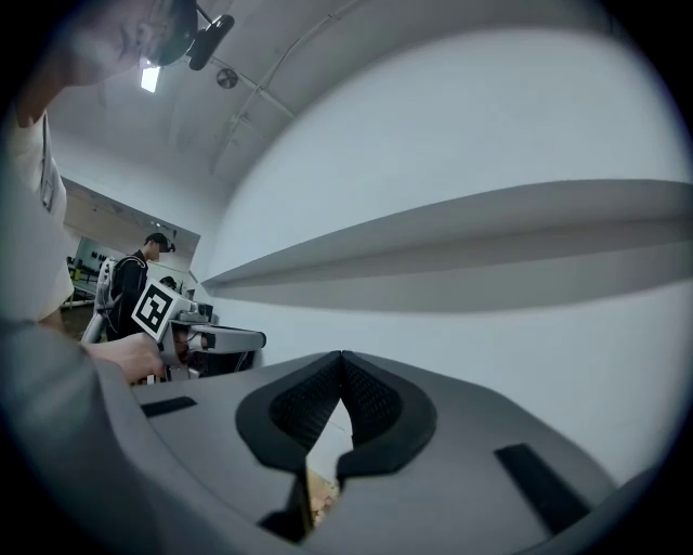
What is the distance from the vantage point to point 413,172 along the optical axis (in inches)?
11.08

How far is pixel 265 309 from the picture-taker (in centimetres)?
80.1

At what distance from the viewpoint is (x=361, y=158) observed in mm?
395

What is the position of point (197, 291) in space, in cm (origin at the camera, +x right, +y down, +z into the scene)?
(-240.9, 29.3, 210.7)

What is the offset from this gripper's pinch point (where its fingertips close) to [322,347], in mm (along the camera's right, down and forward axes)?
(-73, 192, 402)

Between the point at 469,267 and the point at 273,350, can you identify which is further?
the point at 273,350

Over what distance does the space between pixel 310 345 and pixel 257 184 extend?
4.200ft

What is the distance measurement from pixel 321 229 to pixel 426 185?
0.255 metres

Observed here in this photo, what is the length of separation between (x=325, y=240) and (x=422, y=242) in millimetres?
244

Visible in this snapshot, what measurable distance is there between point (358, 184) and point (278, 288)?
0.619 metres

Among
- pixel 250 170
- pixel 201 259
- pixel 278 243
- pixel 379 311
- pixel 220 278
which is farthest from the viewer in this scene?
pixel 201 259

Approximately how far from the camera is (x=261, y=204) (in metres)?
0.833

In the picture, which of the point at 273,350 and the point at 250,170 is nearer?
the point at 273,350

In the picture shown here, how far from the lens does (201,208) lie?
7.008 ft

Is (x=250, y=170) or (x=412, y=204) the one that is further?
(x=250, y=170)

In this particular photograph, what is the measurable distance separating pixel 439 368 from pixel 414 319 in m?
0.126

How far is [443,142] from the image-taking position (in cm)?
25.6

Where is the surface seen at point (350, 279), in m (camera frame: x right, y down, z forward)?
(0.013, 0.020, 0.522)

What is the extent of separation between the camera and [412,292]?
39.4 centimetres

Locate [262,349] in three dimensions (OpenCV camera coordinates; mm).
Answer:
(-420, 384, 726)

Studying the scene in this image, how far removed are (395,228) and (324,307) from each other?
1.177 ft

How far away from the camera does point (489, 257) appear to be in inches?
11.89

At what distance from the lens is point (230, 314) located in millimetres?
1155

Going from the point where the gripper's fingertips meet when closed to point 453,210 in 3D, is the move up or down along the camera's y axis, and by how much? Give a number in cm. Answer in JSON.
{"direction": "up", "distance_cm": 16.3}

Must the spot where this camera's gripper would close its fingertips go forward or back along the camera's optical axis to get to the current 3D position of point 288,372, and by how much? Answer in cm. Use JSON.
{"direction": "back", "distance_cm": 3.2}

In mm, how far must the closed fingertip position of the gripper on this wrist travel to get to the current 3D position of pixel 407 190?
297

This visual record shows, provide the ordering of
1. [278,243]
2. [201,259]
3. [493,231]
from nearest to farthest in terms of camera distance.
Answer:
[493,231], [278,243], [201,259]
